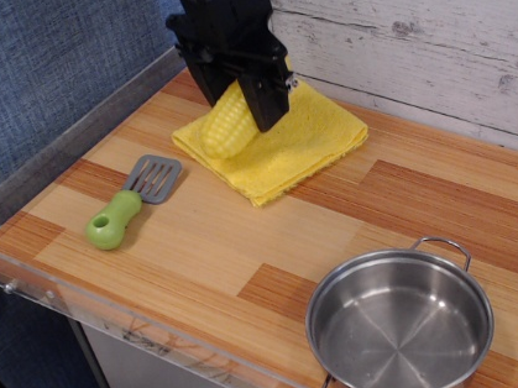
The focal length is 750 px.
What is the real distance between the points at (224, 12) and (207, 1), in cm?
1.5
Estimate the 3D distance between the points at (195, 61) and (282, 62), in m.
0.071
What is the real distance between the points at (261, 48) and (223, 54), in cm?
4.6
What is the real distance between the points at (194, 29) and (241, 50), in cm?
3.5
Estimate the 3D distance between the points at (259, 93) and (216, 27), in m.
0.047
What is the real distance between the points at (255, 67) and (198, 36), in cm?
4.1
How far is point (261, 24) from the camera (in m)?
0.470
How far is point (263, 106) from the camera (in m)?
0.479
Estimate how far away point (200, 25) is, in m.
0.458
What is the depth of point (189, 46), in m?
0.495
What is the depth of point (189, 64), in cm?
49.6
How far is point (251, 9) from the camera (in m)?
0.465
